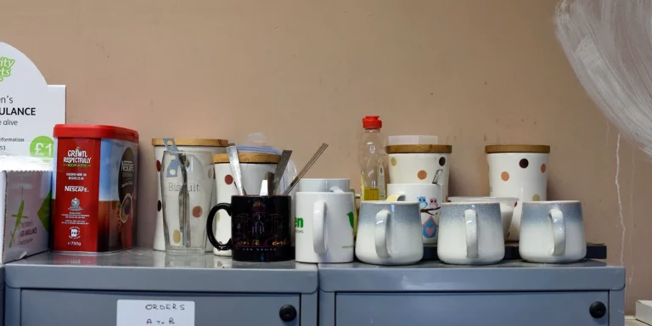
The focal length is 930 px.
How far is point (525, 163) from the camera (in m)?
1.446
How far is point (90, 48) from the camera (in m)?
1.558
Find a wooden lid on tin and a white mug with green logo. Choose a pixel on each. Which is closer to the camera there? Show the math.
Wooden lid on tin: pixel (193, 142), depth ≈ 144.1 cm
White mug with green logo: pixel (324, 227), depth ≈ 127.5 cm
Comparison: 127.5 < 144.1
Closer to the camera: white mug with green logo
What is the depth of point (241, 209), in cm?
131.5
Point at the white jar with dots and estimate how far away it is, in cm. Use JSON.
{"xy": [518, 177], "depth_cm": 144.7}
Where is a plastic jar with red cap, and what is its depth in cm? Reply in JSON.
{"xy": [94, 188], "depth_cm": 139.7}
